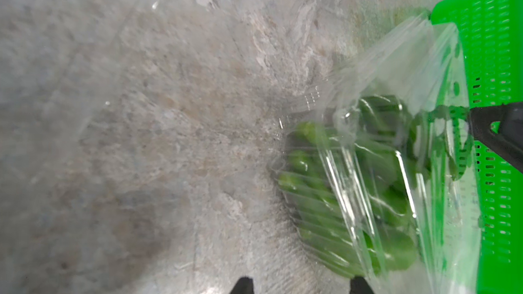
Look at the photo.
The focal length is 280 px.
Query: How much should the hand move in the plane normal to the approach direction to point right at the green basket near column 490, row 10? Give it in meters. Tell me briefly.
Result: The gripper should go 0.190 m right and 0.060 m up.
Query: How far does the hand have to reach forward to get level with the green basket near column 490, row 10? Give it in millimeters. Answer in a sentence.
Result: Along the tool axis, the green basket near column 490, row 10 sits beyond the tool tip by 239 mm.
